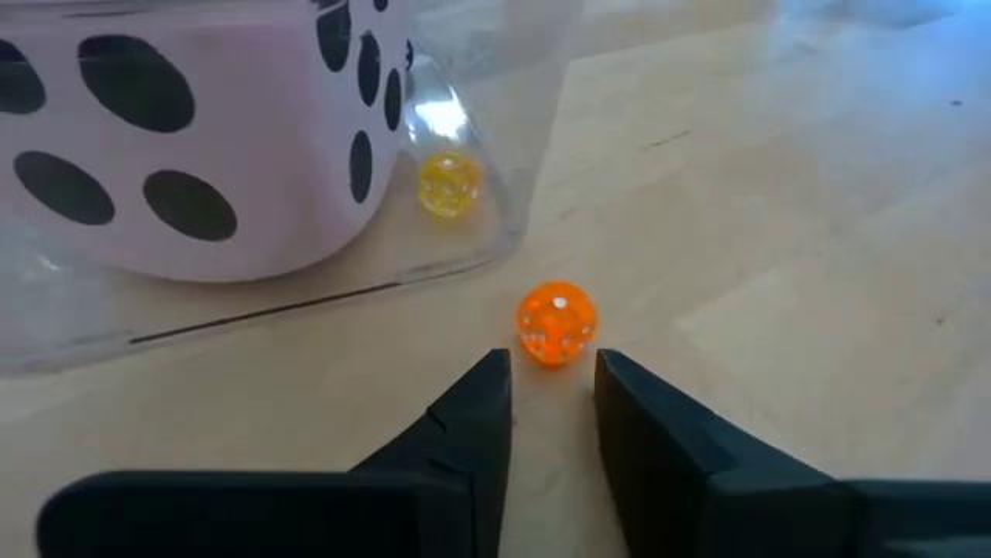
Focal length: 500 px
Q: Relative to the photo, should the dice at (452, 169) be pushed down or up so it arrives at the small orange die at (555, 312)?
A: down
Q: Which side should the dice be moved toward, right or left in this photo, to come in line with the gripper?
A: right
